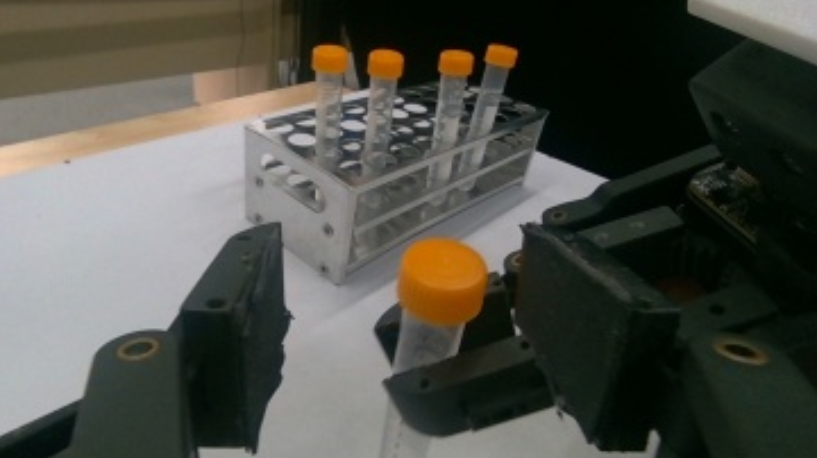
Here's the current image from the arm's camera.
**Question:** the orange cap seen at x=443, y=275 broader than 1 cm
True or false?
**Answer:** True

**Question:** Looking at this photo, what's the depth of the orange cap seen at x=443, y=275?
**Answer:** 11.7 cm

